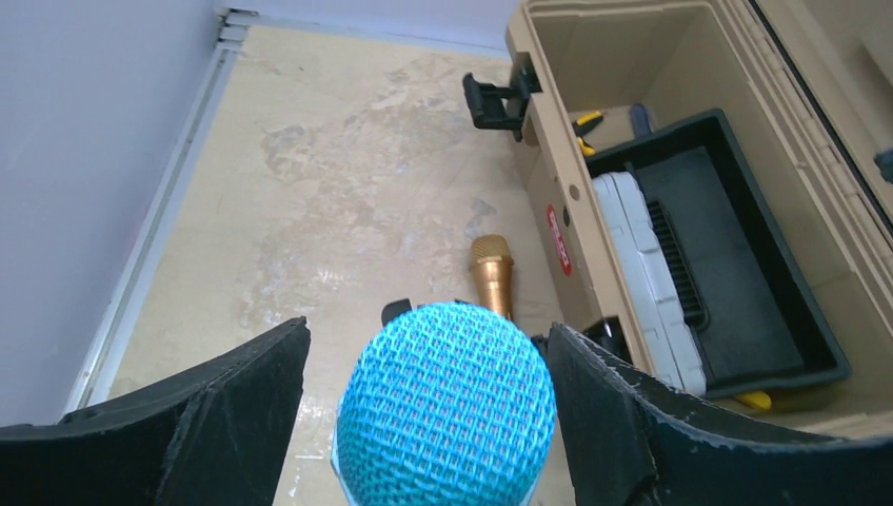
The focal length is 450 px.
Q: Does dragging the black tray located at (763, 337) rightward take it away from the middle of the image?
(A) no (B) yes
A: (B)
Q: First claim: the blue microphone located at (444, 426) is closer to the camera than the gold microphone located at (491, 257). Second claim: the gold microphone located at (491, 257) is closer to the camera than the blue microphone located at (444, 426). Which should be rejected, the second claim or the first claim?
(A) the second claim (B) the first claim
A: (A)
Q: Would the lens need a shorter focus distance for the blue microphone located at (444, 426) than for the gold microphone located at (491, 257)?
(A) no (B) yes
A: (B)
